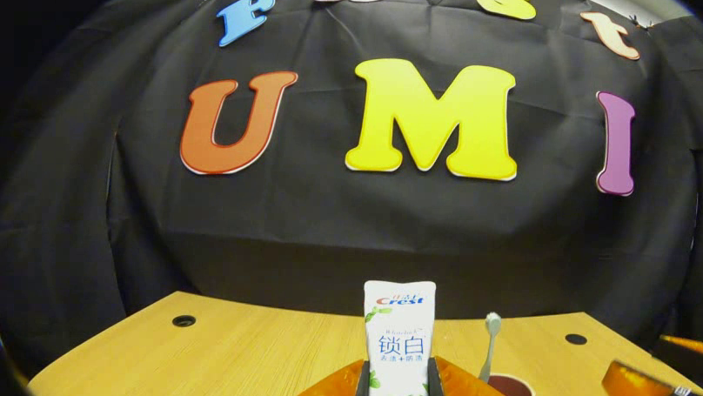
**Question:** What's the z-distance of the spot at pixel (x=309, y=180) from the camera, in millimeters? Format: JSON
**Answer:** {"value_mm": 544}

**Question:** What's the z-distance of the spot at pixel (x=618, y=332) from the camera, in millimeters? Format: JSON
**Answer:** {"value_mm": 390}

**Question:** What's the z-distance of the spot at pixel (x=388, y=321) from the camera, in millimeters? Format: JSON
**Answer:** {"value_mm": 130}

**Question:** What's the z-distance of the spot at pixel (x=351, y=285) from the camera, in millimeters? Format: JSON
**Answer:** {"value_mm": 525}

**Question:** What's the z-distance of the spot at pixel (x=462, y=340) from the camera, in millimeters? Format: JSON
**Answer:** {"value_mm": 394}

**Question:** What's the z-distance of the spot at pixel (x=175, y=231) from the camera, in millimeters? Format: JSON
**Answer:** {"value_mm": 555}

